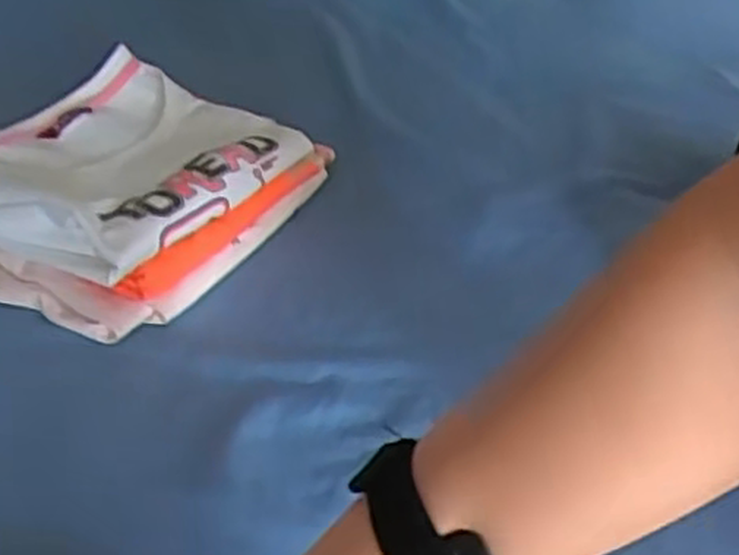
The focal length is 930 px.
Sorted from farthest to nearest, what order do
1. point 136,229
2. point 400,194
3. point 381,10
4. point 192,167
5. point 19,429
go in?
point 381,10
point 400,194
point 192,167
point 136,229
point 19,429

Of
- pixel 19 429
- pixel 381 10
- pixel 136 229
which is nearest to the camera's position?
pixel 19 429

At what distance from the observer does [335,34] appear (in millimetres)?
1070

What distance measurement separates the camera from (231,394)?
1.868 ft

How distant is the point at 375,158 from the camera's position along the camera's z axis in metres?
0.807

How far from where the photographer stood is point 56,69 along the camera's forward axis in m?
1.318

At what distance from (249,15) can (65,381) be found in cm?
69.4

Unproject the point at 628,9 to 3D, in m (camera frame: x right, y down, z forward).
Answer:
(0.323, -0.334, 1.174)

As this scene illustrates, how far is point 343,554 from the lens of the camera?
0.303 m

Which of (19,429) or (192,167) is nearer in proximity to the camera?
(19,429)

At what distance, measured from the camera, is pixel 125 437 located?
0.538 meters

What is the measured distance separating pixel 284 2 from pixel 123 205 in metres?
0.558

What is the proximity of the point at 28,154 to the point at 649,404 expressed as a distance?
55.4cm

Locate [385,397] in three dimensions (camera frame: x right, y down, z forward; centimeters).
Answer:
(1.0, 7.3, 56.6)

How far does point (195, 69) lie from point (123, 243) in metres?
0.709

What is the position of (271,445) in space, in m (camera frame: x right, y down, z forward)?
(-0.057, 0.098, 0.535)

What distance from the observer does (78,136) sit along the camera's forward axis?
715mm

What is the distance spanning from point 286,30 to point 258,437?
0.703 m

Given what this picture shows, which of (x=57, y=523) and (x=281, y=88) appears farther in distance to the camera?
(x=281, y=88)

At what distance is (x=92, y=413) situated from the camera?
0.548 metres

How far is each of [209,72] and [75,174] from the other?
61.0 centimetres

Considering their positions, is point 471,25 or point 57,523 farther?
point 471,25

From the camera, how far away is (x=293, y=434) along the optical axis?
0.544 metres
